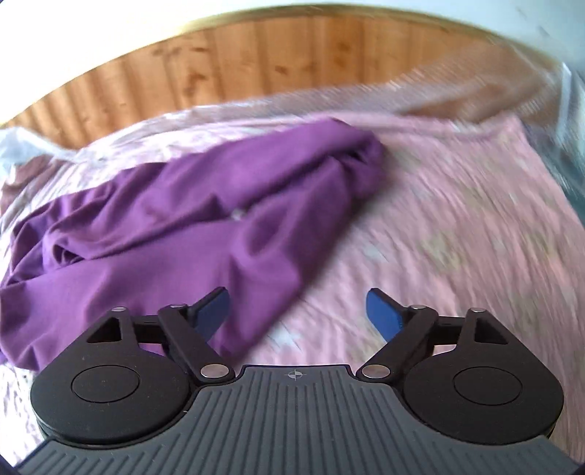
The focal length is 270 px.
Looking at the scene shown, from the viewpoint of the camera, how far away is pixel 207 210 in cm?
31.1

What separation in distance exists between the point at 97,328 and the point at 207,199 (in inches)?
10.41

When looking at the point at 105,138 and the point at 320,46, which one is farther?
the point at 105,138

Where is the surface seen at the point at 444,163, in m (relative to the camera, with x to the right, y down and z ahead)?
(0.235, -0.110, 0.394)

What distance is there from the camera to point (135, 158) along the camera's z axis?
17.98 inches

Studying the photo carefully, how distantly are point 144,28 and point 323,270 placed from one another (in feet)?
1.710

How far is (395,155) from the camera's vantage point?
16.15 inches

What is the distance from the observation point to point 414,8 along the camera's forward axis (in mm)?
327

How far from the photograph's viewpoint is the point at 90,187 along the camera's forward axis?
1.369 ft

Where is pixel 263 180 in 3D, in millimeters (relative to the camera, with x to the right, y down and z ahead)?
(-44, -60, 323)

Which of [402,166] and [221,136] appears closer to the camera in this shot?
[402,166]

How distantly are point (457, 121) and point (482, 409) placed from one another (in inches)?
22.51

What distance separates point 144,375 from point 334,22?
500 mm

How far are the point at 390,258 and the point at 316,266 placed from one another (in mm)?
80

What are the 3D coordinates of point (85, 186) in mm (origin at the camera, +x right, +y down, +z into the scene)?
(-425, -88, 420)

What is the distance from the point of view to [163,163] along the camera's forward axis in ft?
1.278

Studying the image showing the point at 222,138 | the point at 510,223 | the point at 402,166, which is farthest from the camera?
the point at 222,138

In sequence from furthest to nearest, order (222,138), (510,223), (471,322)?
(222,138) → (510,223) → (471,322)

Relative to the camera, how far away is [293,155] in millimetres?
335

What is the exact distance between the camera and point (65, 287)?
0.248 meters

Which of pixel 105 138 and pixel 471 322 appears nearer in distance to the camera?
pixel 471 322

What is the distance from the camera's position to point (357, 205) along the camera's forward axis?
13.29 inches

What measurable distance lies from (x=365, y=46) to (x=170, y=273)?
457mm
